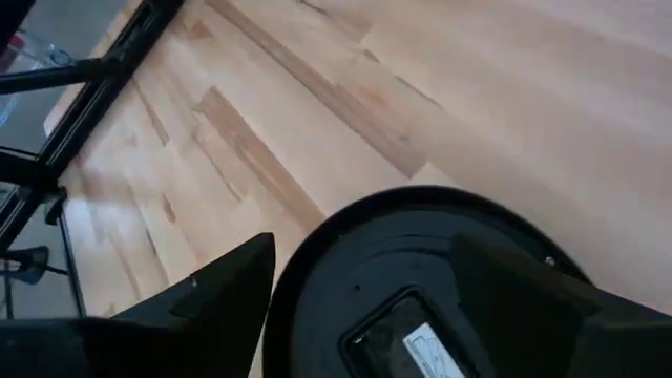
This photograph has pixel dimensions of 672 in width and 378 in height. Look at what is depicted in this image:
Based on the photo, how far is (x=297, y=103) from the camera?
1.105 ft

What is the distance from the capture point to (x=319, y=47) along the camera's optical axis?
0.343 meters

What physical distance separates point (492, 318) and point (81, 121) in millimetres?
654

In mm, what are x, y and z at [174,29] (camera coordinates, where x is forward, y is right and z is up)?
(505, -238, 239)

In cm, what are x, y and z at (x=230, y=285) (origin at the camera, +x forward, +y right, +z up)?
(6.8, -2.1, -1.9)

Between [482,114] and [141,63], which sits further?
[141,63]

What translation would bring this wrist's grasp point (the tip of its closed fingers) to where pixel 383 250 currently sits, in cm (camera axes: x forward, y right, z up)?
(11.2, 2.2, -2.1)

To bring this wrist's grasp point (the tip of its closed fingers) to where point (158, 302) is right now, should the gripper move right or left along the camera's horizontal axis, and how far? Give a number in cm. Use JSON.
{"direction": "left", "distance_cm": 4.2}

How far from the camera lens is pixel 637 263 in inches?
7.07

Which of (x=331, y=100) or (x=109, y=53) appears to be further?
(x=109, y=53)

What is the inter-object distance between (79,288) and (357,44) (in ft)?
1.524

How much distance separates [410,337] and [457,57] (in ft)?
0.682

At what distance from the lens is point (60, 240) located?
50.7 cm

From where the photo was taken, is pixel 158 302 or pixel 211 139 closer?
pixel 158 302

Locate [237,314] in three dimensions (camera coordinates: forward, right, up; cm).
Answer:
(7.3, -2.1, -2.7)

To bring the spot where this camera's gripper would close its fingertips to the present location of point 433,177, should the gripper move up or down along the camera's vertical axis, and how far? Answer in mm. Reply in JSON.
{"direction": "up", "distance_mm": 27}

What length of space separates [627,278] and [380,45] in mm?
246

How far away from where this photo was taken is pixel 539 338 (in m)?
0.067

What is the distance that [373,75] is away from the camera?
11.82 inches

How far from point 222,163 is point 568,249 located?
0.317 meters

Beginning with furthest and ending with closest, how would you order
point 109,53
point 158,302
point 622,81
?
point 109,53 > point 622,81 > point 158,302

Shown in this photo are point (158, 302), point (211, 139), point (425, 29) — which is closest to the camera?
point (158, 302)

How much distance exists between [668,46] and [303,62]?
10.86 inches

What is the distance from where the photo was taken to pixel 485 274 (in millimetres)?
85

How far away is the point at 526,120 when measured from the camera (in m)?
0.227

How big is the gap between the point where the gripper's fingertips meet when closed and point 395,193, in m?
0.122

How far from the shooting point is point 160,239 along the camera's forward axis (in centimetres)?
38.8
